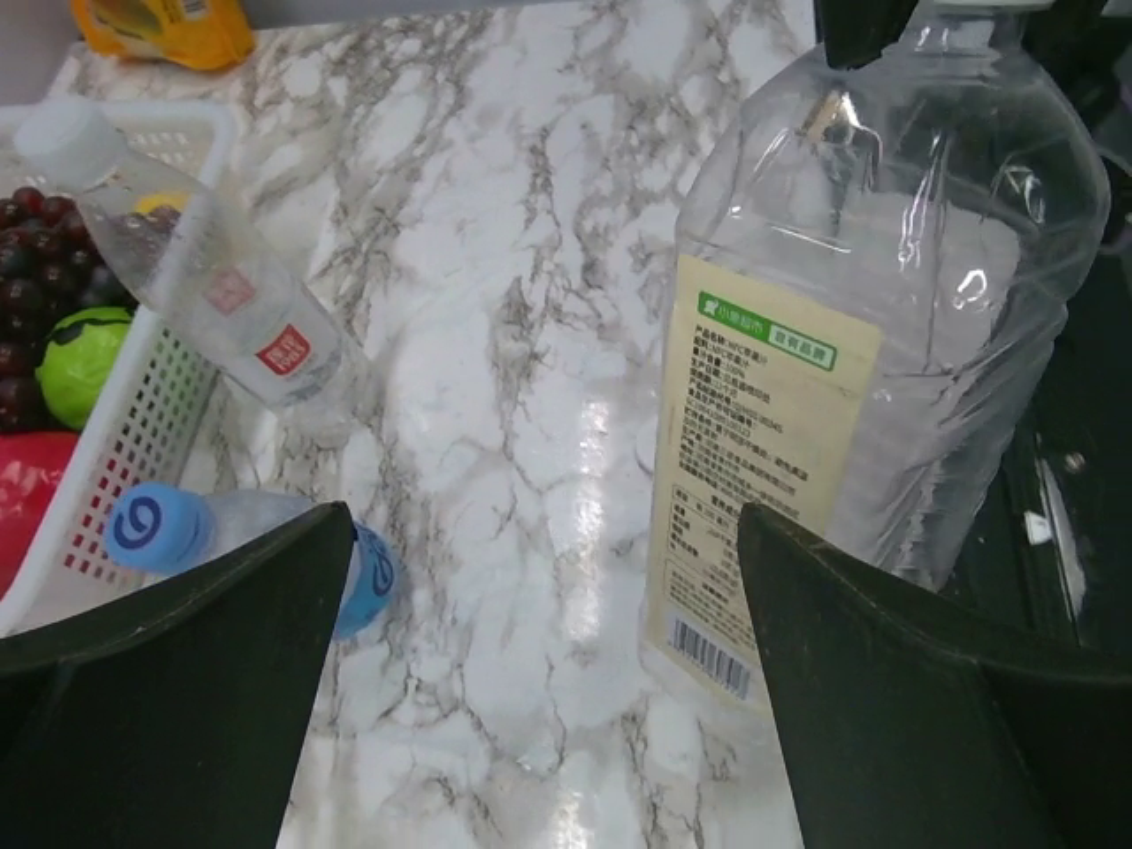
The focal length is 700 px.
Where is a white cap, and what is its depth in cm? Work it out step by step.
Position in the image: (68, 140)
Edges: (41, 171), (100, 112)
Size in pixels = √((100 − 41)² + (171 − 112)²) = 83 px
Real size ≈ 3.1 cm
Distance = focal length × real size / size in pixels = 700 × 3.1 / 83 = 26.1 cm
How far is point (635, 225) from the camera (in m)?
0.480
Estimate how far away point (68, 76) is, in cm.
66.3
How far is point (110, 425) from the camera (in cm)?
34.7
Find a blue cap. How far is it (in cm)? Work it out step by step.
Position in the image: (160, 526)
Edges: (148, 572), (169, 486)
Size in pixels = √((169 − 148)² + (572 − 486)²) = 89 px
Real size ≈ 3.1 cm
Distance = focal length × real size / size in pixels = 700 × 3.1 / 89 = 24.4 cm
